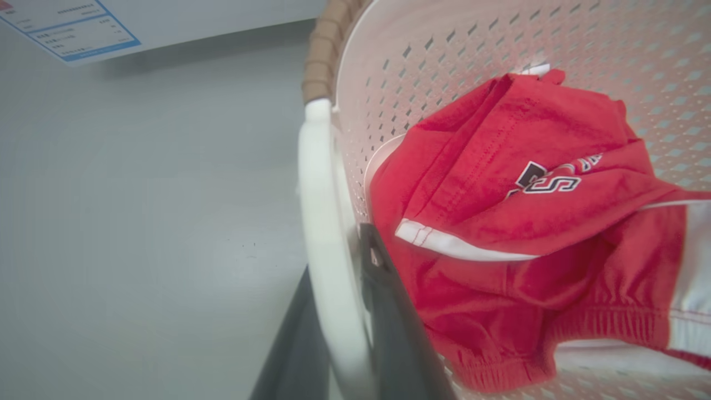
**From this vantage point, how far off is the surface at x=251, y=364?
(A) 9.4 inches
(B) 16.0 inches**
(A)

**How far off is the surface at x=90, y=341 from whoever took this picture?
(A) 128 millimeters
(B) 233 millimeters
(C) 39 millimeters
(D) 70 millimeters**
(B)

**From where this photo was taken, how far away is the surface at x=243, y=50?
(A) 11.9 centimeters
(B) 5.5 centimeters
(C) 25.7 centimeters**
(C)

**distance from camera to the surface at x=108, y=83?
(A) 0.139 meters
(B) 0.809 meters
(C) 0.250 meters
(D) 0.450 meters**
(C)

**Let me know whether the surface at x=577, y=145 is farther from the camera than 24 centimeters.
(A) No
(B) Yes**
(A)

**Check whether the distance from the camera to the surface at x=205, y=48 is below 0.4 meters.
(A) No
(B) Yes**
(B)

